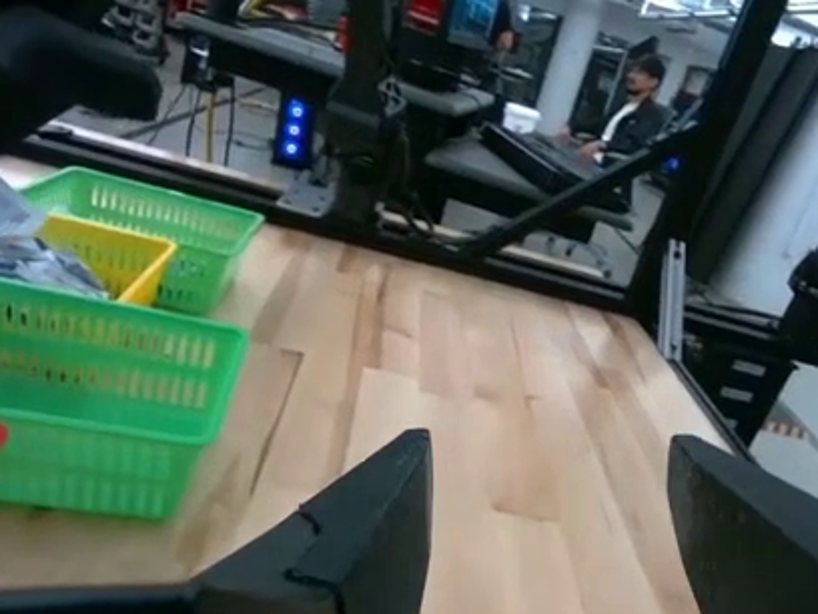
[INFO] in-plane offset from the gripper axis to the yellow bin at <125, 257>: left: 26.2cm and down: 3.6cm
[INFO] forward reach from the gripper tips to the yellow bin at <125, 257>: 33.0cm
